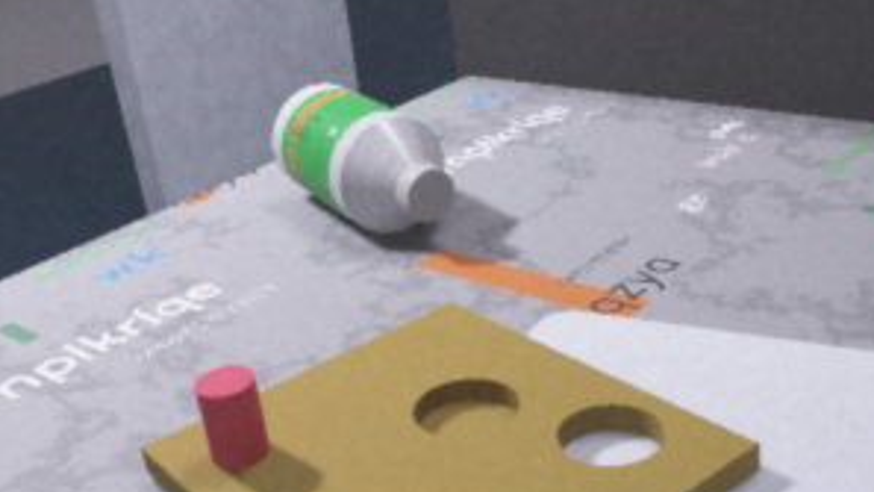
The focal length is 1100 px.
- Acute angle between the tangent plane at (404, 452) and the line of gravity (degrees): 90
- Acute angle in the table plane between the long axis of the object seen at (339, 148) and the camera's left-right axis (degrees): 60
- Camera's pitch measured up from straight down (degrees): 66
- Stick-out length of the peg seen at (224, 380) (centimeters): 3.3
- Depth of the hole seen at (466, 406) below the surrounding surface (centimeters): 1.1
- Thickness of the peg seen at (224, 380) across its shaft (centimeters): 2.3
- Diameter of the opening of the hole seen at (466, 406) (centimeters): 4.3
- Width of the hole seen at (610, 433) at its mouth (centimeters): 4.0
